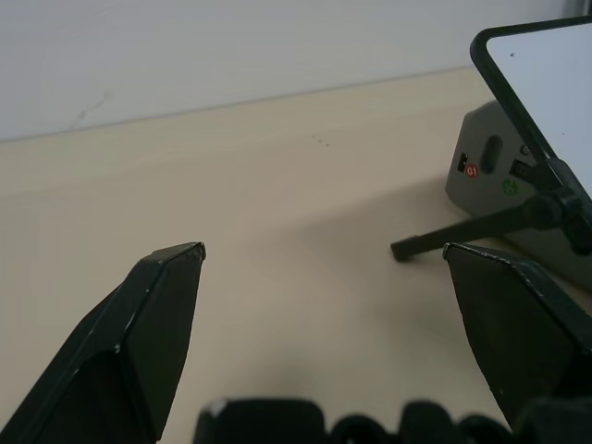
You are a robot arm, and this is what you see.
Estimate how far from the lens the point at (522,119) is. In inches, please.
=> The camera is 5.4 in from the point at (522,119).
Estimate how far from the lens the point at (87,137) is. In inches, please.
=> The camera is 14.6 in from the point at (87,137).
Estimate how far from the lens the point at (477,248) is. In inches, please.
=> The camera is 3.7 in from the point at (477,248).
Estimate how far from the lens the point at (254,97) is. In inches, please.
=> The camera is 17.5 in from the point at (254,97).
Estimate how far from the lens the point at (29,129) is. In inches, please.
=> The camera is 13.8 in from the point at (29,129).
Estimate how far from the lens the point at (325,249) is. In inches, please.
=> The camera is 9.0 in from the point at (325,249).
